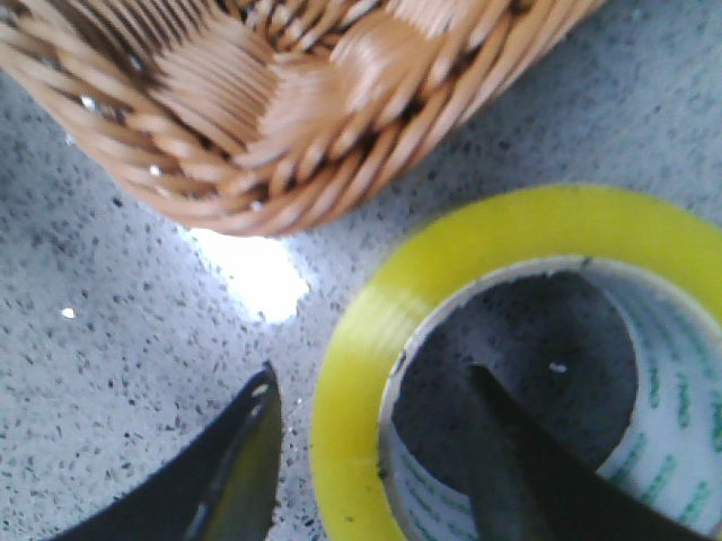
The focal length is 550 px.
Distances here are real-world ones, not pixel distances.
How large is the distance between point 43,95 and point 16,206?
0.277 feet

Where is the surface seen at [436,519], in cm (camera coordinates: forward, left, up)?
(14.7, -1.9, -6.9)

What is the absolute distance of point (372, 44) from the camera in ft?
0.40

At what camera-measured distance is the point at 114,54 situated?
105 mm

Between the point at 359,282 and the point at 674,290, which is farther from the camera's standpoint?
the point at 359,282

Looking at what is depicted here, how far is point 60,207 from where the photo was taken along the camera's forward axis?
165 millimetres

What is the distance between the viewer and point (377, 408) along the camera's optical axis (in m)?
0.12

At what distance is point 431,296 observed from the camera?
0.12 metres

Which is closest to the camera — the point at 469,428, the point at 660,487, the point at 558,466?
the point at 558,466

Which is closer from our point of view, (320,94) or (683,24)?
(320,94)

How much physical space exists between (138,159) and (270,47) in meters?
0.06

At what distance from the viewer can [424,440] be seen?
0.545 ft

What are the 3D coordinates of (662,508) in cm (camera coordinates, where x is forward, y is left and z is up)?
(14.4, -7.7, -6.5)

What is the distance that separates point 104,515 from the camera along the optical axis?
2.69 inches

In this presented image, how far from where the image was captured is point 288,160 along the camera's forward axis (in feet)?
0.32

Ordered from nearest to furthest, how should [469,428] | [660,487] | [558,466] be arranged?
1. [558,466]
2. [469,428]
3. [660,487]

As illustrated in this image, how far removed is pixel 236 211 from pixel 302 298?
0.07 m

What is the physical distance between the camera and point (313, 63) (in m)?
0.13

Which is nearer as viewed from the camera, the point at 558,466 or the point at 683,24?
the point at 558,466

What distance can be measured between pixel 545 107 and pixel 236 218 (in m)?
0.10

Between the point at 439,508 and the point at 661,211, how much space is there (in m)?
0.10

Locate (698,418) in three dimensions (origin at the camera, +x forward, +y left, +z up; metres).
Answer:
(0.142, -0.085, -0.041)

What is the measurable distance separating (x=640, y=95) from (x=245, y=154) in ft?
0.39
